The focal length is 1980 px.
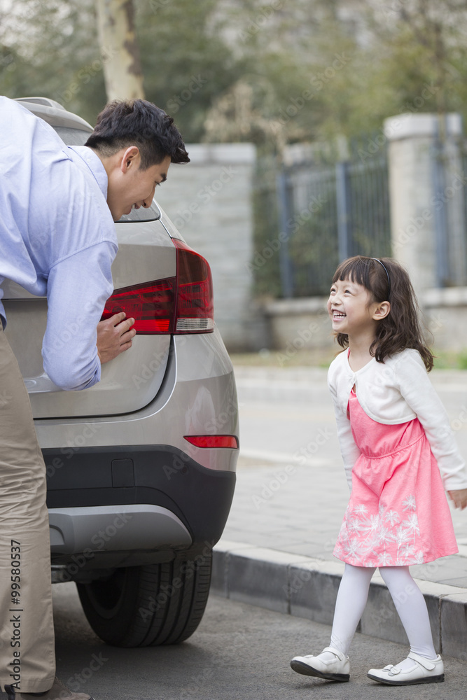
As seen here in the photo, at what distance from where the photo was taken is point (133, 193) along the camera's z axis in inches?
215

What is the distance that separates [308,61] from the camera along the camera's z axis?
59687mm

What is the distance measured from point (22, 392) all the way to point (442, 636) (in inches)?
91.6

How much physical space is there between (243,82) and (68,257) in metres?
41.3

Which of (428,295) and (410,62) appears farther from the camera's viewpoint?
(410,62)

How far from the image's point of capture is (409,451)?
617cm

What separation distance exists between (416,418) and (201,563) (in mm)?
1006

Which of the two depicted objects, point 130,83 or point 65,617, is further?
point 130,83

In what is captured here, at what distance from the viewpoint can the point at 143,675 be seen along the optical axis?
21.5 feet

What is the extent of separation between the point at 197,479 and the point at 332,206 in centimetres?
2562

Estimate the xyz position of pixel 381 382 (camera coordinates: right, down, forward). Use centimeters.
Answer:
(47, 10, 622)

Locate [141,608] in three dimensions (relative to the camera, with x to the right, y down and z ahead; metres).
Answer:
(-0.32, 0.89, 6.83)

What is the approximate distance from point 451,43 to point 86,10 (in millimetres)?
10320

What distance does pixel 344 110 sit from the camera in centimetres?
4816

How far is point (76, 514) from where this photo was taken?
5.68 metres

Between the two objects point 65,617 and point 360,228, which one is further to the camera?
point 360,228

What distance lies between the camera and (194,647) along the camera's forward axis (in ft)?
24.0

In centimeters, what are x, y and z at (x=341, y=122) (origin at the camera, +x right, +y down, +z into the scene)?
(256, -540, 4684)

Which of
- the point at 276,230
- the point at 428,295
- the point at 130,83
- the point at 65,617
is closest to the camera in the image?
the point at 65,617

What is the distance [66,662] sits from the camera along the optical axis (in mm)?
6809

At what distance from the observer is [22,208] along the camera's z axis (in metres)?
4.93

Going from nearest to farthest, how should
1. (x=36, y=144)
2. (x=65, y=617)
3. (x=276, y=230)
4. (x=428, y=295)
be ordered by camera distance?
1. (x=36, y=144)
2. (x=65, y=617)
3. (x=428, y=295)
4. (x=276, y=230)

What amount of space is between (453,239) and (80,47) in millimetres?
18364
